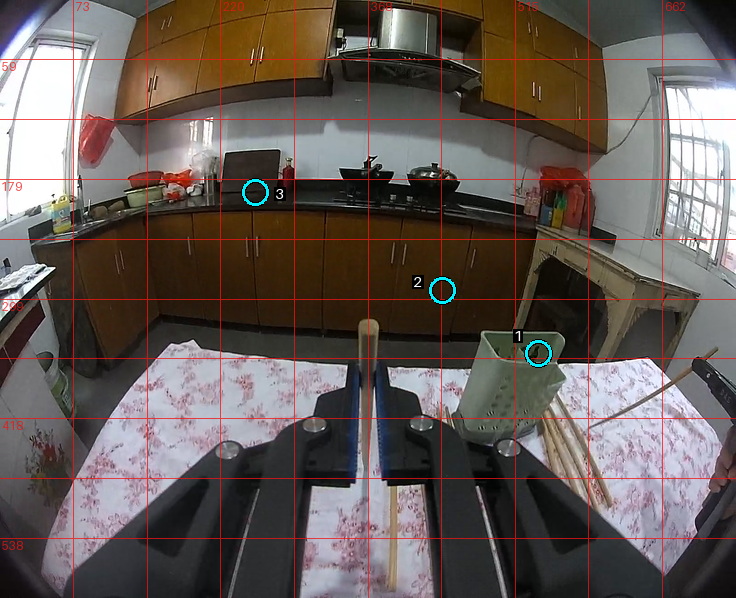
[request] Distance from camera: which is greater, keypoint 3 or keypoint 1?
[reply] keypoint 3
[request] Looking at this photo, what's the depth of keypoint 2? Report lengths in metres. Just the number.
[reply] 1.51
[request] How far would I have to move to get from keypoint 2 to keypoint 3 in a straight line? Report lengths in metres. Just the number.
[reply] 1.29
